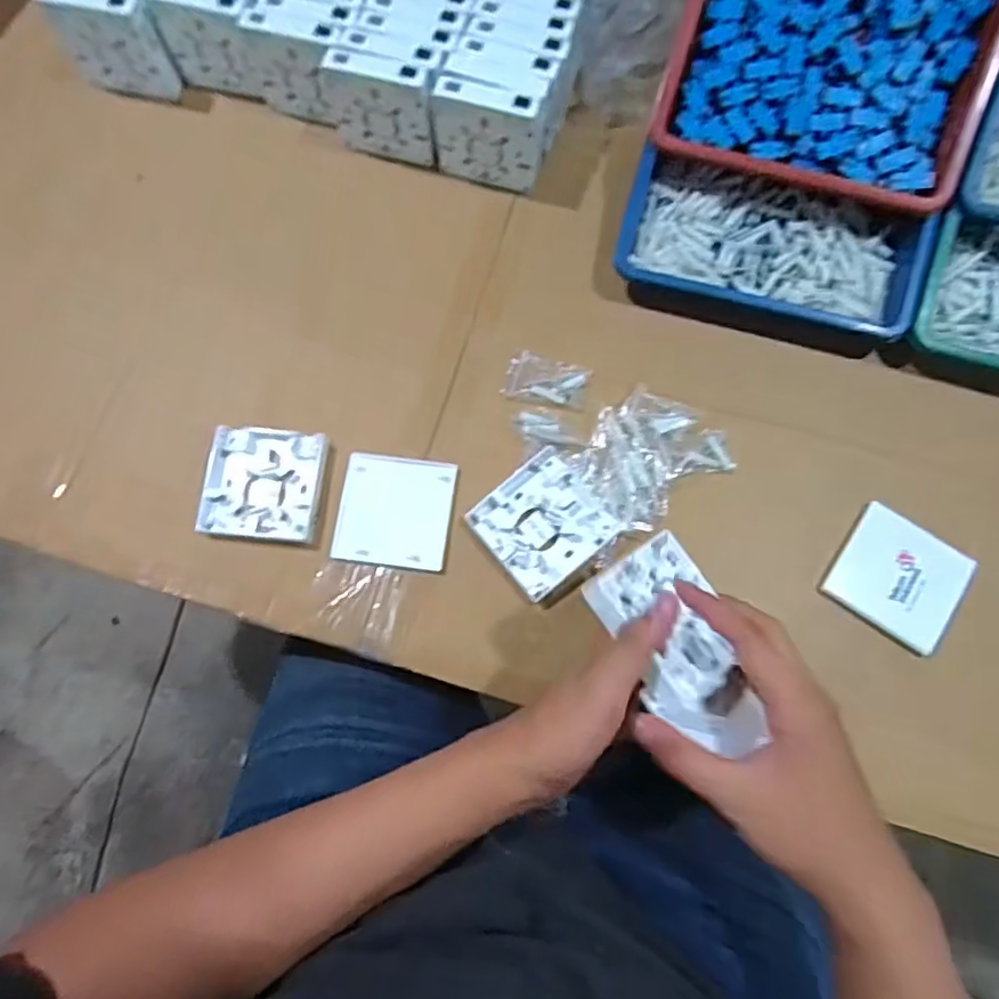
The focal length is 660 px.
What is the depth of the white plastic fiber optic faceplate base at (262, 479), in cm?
52.3
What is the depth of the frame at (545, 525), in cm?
50.6
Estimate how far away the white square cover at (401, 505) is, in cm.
51.7
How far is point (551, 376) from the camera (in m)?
0.539
